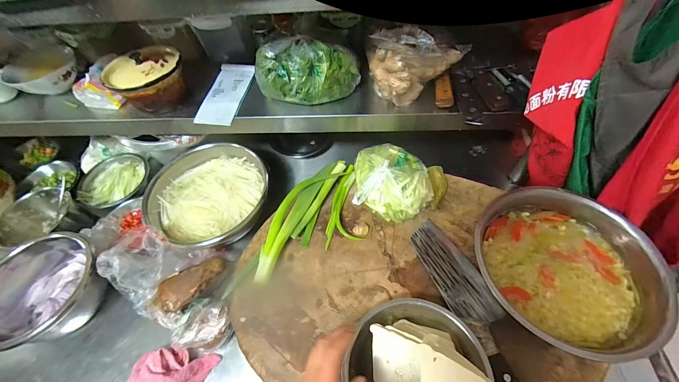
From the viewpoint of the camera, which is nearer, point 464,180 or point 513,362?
point 513,362

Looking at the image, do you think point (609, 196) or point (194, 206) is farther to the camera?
point (194, 206)

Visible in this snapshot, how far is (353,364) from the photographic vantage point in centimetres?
39.6

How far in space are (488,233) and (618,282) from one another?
0.602ft

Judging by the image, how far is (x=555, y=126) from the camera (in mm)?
431

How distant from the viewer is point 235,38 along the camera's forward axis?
642mm

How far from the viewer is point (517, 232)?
47.2cm

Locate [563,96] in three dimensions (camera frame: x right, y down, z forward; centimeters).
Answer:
(31.9, -13.5, 41.4)

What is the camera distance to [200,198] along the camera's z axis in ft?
2.122

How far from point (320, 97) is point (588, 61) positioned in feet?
1.335

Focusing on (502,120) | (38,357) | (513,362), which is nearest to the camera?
(513,362)

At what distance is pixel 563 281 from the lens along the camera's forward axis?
0.430m

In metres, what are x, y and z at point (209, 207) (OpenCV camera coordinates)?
(-0.284, 0.035, 0.635)

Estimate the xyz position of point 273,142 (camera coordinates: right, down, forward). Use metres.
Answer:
(-0.179, -0.130, 0.781)

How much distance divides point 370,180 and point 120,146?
2.357 feet

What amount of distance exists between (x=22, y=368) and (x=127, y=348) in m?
0.183

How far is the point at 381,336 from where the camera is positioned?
1.279ft

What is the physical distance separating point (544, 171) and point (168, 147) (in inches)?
30.09

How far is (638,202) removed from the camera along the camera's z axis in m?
0.420

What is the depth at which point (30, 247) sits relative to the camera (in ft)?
1.953

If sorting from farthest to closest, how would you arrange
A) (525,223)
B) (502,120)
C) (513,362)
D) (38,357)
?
(502,120) → (38,357) → (525,223) → (513,362)

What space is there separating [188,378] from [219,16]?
0.693 metres
